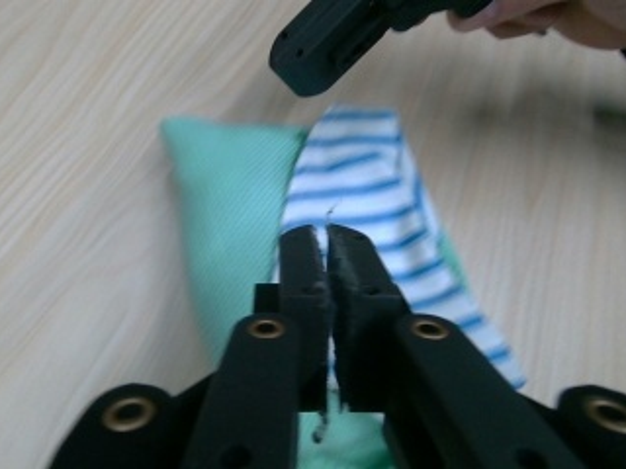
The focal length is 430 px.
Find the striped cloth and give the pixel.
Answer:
(376,206)

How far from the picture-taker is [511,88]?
0.949ft

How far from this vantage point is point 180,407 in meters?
0.056

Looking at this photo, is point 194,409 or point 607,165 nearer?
point 194,409

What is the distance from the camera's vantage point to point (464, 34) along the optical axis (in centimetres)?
30.8

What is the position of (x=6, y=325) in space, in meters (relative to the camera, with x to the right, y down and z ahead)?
(-0.123, 0.037, 0.162)

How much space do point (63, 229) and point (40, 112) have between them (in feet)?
0.242

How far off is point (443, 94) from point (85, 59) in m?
0.217

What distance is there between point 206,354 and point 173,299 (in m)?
0.028

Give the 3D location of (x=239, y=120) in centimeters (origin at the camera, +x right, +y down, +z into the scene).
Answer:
(-4.1, -6.4, 23.4)

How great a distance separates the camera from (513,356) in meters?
0.199

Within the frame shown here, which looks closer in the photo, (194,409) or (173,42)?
(194,409)

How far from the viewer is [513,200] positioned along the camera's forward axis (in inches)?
9.62

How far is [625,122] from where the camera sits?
0.295 metres

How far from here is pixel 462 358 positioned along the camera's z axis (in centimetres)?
6.3

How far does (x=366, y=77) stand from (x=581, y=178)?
0.468 ft

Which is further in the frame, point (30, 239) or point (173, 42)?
point (173, 42)

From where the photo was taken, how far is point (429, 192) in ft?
0.772
